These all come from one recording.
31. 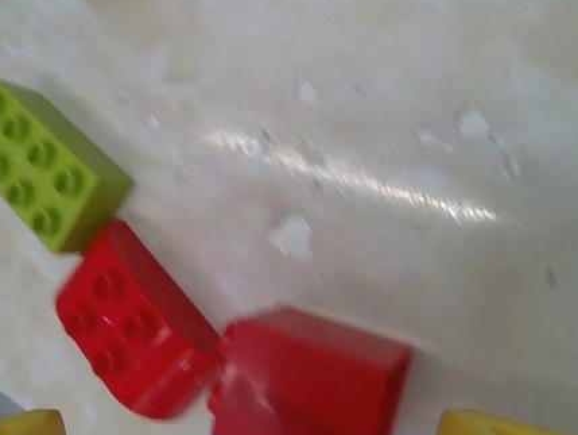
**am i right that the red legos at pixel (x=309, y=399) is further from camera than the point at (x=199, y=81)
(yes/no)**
No.

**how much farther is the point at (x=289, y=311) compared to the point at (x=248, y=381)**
Approximately 2.5 cm.

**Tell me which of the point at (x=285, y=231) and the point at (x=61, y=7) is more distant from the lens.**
The point at (x=61, y=7).

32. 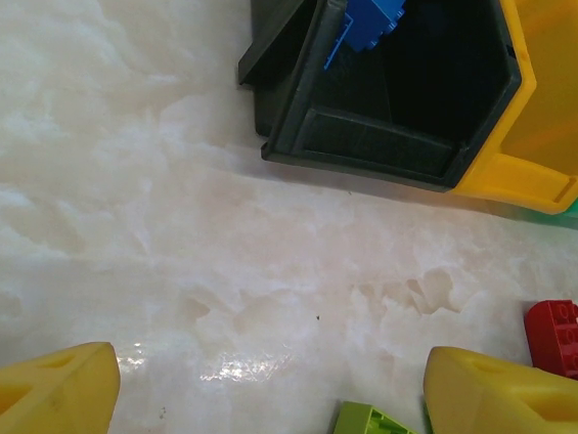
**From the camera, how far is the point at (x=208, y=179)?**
Approximately 18.7 cm.

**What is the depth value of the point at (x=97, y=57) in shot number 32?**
Approximately 17.4 cm.

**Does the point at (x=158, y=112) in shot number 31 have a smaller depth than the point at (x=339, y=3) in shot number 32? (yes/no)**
No.

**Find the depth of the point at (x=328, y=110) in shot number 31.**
Approximately 15.4 cm.

